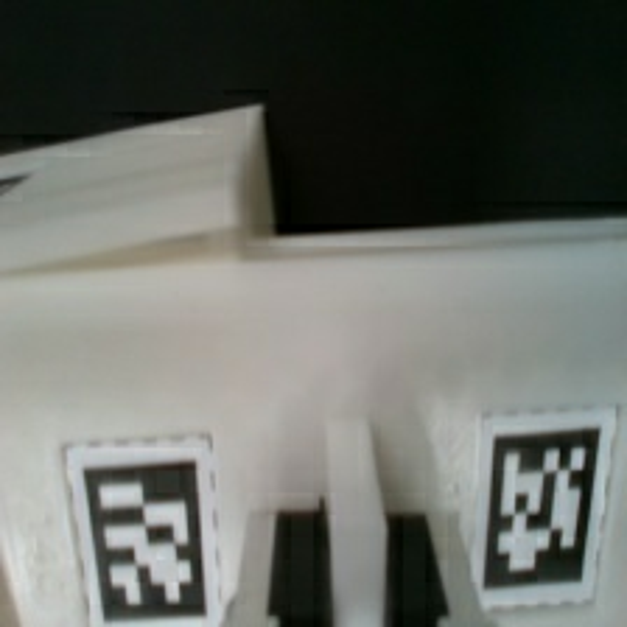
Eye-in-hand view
Input: At what distance from the camera does pixel (121, 127) appear?
Output: 0.121 m
Input: What's the distance from my viewpoint to pixel (432, 379)?
Output: 0.105 m
Input: What is the Euclidean distance between pixel (446, 51) and pixel (407, 34)?
Output: 0.011 m
Input: How far does the camera sit from pixel (331, 46)?
Output: 0.118 m
Input: Where along the depth axis is pixel (177, 96), counting from the camera?
Output: 0.119 m
Input: Can you estimate how far pixel (611, 202) is from pixel (121, 127)?
Output: 0.139 m
Input: What's the camera depth reading for pixel (446, 51)?
Output: 0.119 m
Input: Could you tell me how far apart pixel (432, 379) and pixel (331, 46) really are?
Output: 0.055 m
